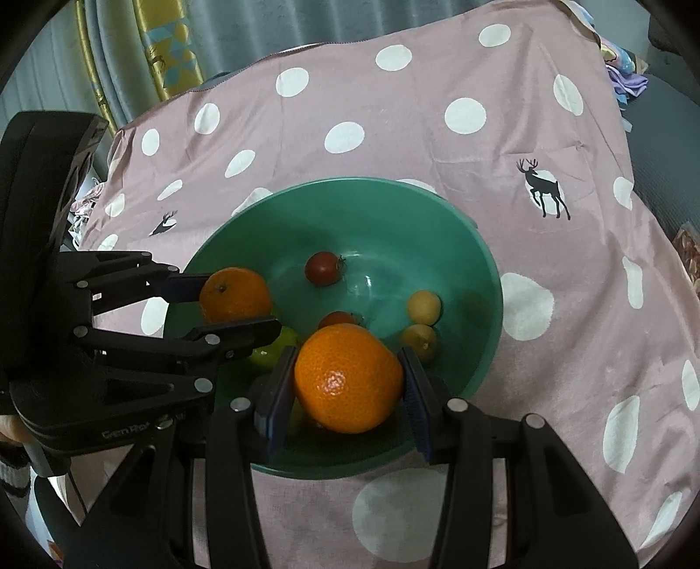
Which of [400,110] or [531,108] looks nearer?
[531,108]

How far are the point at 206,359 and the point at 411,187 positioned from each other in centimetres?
17.2

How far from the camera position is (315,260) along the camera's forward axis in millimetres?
232

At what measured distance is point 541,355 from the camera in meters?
0.170

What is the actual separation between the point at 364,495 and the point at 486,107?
48.6cm

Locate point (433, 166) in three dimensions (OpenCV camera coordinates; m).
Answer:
(0.116, -0.168, 0.339)

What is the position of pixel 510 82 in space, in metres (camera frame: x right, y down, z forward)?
(0.247, -0.316, 0.270)

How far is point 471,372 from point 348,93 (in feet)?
1.593

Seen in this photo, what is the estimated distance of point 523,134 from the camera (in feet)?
0.936

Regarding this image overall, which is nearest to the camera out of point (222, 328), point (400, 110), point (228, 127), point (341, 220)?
point (222, 328)

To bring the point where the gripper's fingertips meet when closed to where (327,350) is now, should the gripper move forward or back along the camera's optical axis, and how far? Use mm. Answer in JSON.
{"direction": "back", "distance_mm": 29}

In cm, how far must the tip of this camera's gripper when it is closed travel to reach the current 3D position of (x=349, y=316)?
6.8

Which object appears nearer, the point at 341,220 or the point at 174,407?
the point at 174,407

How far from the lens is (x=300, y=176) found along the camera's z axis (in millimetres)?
378

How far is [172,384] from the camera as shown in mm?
74

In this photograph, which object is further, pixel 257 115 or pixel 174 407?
pixel 257 115

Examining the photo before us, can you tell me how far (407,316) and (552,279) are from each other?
16.0 cm

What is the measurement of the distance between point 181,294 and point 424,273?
0.581 feet

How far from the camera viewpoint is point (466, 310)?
164 millimetres

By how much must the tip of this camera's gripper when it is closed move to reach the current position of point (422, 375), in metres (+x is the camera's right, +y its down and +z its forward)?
(0.026, -0.003, -0.035)

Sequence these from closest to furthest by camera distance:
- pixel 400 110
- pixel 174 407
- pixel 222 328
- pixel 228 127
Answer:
pixel 174 407, pixel 222 328, pixel 400 110, pixel 228 127

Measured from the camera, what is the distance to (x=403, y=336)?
0.182m

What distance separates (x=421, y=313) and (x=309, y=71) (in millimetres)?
504

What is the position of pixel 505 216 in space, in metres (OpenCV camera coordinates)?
(0.182, -0.082, 0.272)

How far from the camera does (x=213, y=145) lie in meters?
0.472

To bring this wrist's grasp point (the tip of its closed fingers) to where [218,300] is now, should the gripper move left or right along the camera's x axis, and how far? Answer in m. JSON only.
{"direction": "left", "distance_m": 0.073}

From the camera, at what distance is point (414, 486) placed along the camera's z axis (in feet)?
0.413
